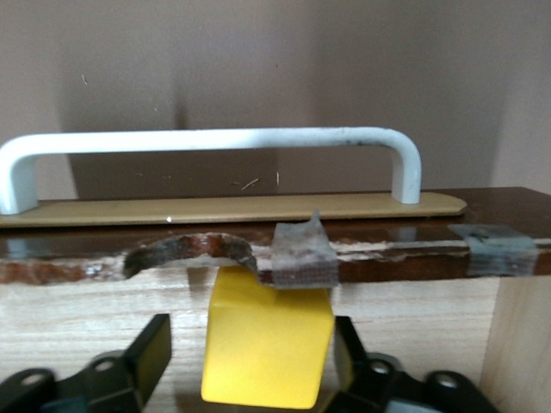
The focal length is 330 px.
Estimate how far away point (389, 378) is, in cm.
10.4
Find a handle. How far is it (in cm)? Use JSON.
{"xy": [20, 152], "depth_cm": 12.8}
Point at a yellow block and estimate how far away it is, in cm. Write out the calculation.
Position in the image: (269, 335)
Opposite edges: (208, 332), (328, 346)
Size in the image = √((328 - 208)² + (346 - 332)²) = 121 px
Actual size ≈ 5.0 cm
Distance from the camera = focal length · actual size / size in the image = 330 · 5.0 / 121 = 13.6 cm
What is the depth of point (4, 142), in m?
0.273
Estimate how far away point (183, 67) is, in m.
0.257
